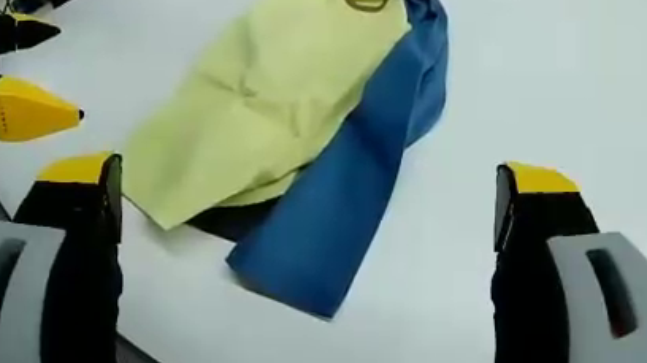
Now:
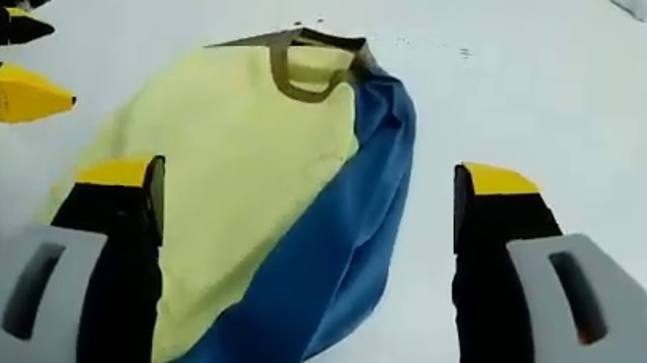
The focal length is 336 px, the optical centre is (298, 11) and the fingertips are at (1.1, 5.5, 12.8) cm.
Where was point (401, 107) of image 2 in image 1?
[437, 6]
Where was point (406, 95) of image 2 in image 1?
[439, 2]
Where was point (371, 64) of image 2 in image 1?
out of view
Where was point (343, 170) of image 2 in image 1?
[395, 48]
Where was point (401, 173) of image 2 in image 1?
[440, 45]
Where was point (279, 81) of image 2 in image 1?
[348, 0]
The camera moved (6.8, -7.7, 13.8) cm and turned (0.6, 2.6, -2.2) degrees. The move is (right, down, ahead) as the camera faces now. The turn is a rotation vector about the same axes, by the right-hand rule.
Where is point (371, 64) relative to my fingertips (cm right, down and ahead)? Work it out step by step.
Match in image 1: out of view, so can't triangulate
Depth ≈ 32.7 cm
Right of the camera ≈ 7.4 cm
Down from the camera ≈ 5.3 cm
Offset = (right, down, depth) − fingertips = (7.4, 5.3, 32.7) − (1.1, 5.5, 12.8) = (6.3, -0.2, 19.9) cm
Would closing now pinch that exact spot? no
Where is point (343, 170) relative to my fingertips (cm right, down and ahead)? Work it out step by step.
Match in image 1: (395, 48)
Lens distortion: too large to triangulate
Depth ≈ 22.1 cm
Right of the camera ≈ 3.2 cm
Down from the camera ≈ 11.5 cm
Offset = (right, down, depth) − fingertips = (3.2, 11.5, 22.1) − (1.1, 5.5, 12.8) = (2.1, 6.0, 9.3) cm
Would closing now pinch that exact spot? no
